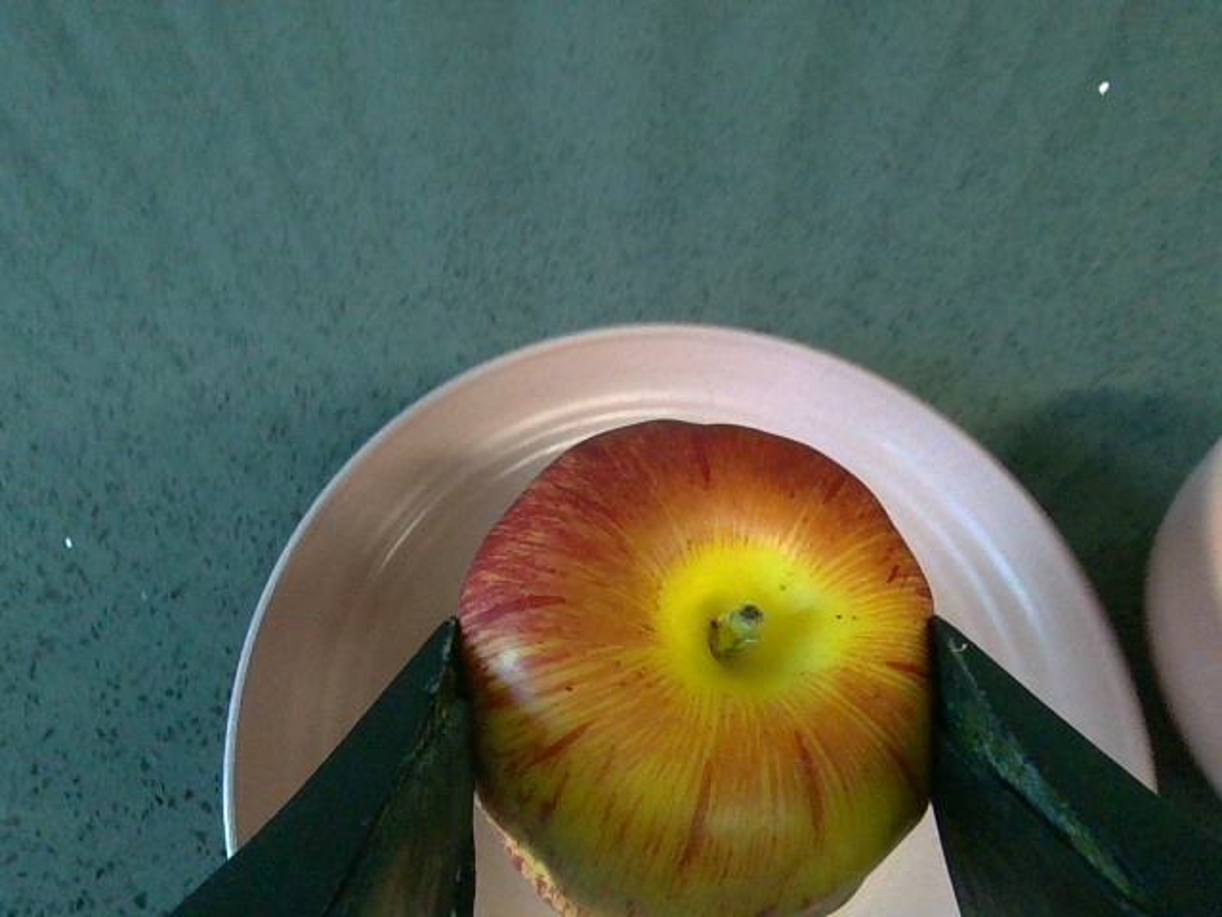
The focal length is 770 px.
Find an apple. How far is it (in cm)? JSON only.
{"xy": [694, 612], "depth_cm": 9.0}
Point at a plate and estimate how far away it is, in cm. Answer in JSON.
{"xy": [367, 577], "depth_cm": 18.9}
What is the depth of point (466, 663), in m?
0.088
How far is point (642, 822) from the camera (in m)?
0.079
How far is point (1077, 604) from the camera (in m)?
0.181
